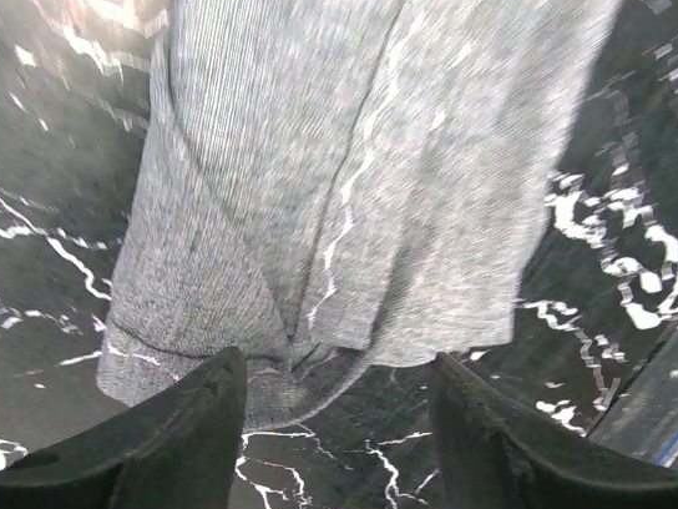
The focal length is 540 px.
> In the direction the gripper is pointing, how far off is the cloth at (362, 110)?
Looks like 7 cm.
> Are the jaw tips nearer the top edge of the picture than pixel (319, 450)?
Yes.
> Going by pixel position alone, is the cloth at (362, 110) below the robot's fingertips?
No.
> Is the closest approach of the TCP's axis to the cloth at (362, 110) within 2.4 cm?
No
